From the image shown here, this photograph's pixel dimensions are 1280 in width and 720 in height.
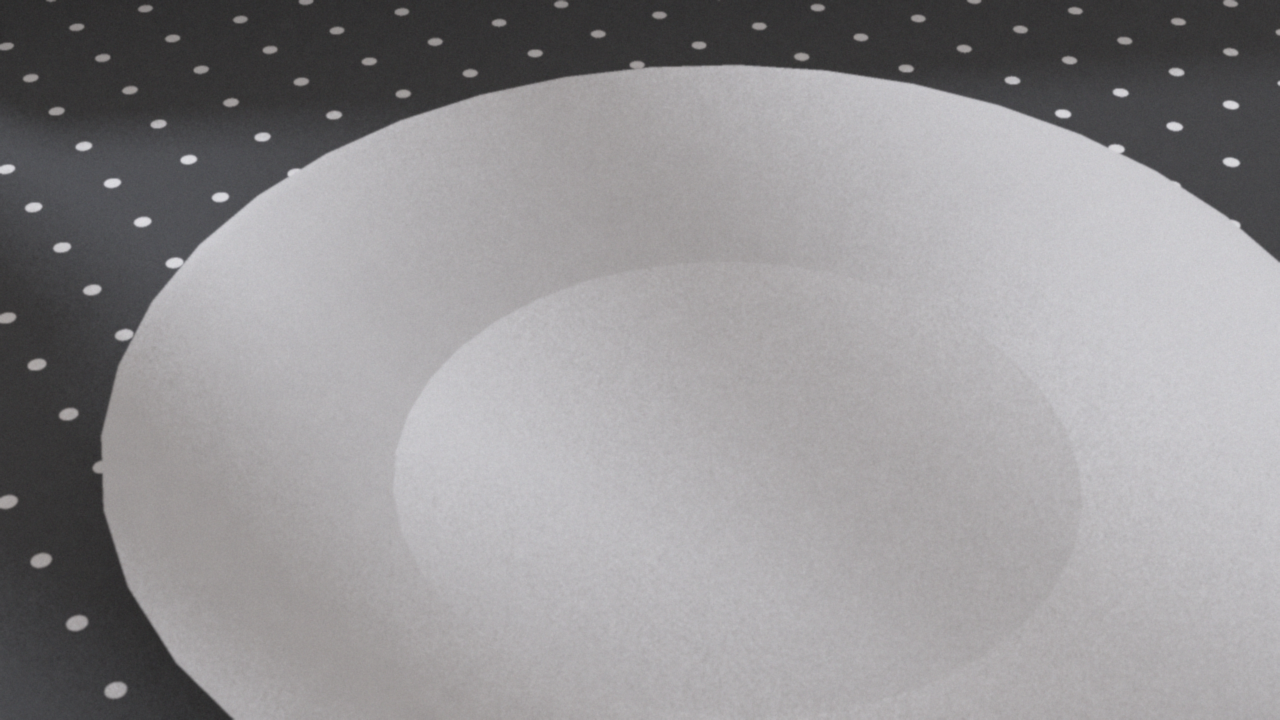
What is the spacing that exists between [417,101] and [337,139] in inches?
0.70

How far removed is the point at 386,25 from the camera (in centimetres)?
37.8

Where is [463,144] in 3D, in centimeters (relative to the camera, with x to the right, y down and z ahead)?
(-2.7, -3.3, 31.6)

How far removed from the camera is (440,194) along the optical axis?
12.17 inches

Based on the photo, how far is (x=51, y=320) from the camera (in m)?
0.306

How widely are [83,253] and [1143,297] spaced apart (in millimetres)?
162

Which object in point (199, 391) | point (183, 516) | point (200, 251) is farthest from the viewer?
point (200, 251)

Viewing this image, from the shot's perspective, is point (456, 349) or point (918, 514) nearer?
point (918, 514)

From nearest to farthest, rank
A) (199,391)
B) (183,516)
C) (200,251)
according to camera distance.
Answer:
1. (183,516)
2. (199,391)
3. (200,251)

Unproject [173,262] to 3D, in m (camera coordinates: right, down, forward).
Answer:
(-0.073, -0.015, 0.318)

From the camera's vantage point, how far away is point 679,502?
0.880 ft

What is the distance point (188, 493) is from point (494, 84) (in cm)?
13.0

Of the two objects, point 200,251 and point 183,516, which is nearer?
point 183,516

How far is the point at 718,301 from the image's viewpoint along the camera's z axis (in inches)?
11.94

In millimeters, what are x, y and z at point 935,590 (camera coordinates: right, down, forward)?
(37, 29, 255)

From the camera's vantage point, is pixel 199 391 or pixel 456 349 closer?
pixel 199 391

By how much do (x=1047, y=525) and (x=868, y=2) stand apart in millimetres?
150

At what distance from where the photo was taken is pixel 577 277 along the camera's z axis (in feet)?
1.008

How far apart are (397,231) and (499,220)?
0.053 feet

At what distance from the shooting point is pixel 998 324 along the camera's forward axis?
297mm

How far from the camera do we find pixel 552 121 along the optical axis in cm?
32.1

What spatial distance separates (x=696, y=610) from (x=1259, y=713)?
0.225 ft

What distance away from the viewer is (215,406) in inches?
10.55
